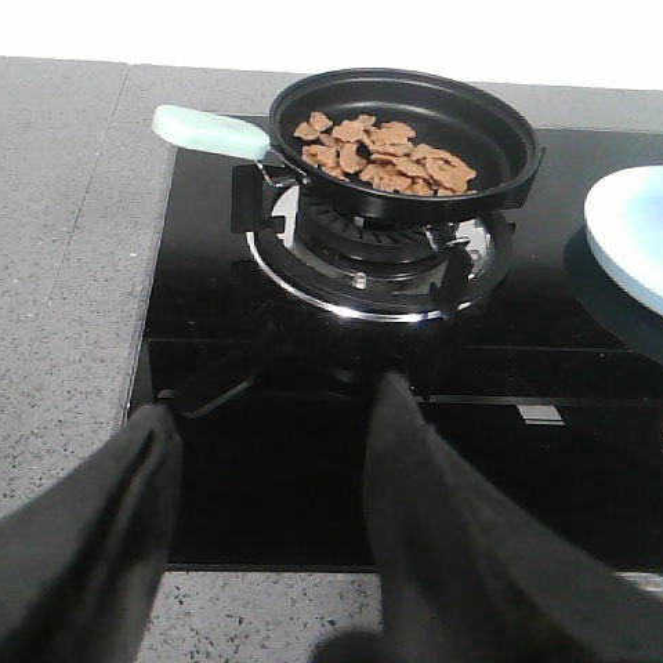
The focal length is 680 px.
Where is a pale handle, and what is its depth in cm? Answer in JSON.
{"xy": [194, 130], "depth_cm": 33.9}
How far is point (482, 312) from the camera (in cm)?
42.8
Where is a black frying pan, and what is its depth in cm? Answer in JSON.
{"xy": [455, 116], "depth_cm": 46.2}
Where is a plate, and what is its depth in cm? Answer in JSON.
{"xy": [654, 217], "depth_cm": 51.2}
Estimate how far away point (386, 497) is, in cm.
11.5
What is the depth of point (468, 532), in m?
0.082
